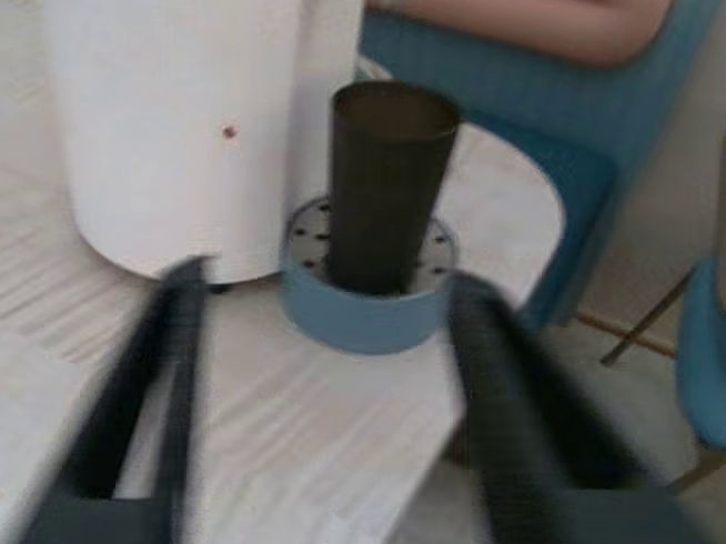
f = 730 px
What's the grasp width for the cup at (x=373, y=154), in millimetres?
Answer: ~66 millimetres
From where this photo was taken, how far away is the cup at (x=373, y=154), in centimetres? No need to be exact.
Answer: ~42 centimetres
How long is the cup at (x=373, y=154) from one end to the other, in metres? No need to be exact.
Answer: ~0.14 metres
